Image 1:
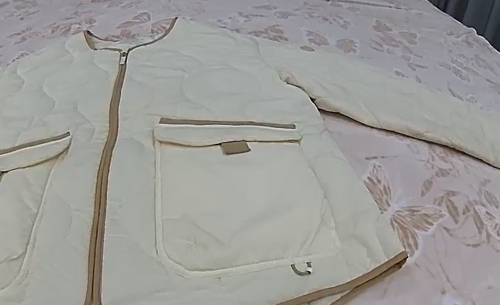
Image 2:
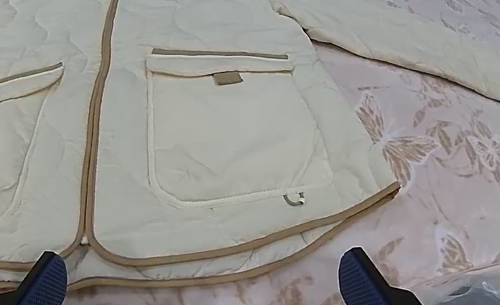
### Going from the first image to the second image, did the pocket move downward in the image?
No.

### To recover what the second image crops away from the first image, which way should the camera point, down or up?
Up.

